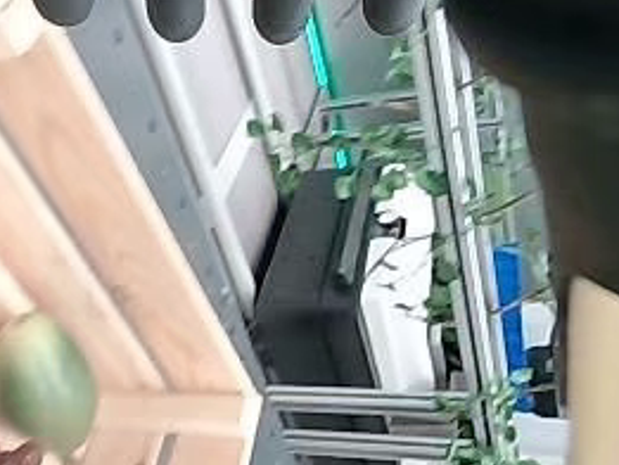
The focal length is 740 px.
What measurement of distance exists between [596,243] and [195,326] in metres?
0.451

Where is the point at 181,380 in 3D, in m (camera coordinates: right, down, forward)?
(-0.100, 0.115, 0.567)

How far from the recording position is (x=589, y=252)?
0.259ft

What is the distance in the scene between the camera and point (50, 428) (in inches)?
18.83

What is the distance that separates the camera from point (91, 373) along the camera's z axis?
1.677 ft

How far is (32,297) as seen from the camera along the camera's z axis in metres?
0.508

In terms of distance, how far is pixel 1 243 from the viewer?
0.472m

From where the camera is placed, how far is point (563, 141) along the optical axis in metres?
0.072

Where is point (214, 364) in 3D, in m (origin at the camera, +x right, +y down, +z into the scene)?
(-0.071, 0.098, 0.543)

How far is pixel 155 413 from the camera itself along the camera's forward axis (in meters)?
0.581

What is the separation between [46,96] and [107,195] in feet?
0.232

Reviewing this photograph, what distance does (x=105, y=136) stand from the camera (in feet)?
1.321

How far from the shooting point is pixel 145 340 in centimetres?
53.5

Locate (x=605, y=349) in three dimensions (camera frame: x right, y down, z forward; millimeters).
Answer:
(33, 13, 86)
